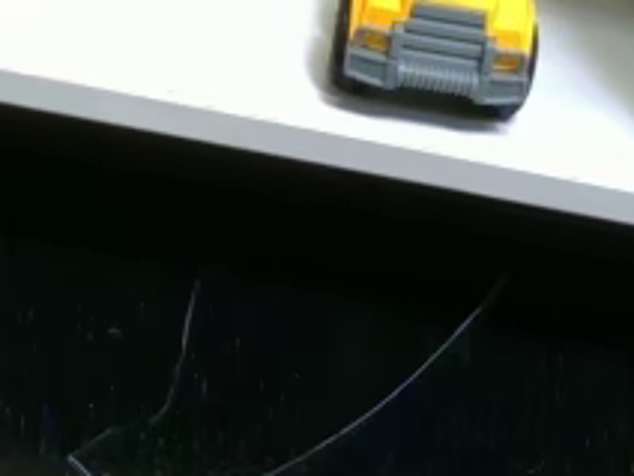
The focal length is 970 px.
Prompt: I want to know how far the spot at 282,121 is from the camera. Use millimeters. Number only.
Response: 299

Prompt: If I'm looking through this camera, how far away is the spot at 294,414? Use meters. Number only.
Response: 0.327

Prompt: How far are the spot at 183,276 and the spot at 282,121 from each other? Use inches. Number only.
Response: 4.2

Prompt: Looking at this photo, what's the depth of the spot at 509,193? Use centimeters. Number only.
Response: 29.6

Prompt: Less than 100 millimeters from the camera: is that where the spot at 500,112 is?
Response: No

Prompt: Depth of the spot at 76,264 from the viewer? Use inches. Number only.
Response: 15.0

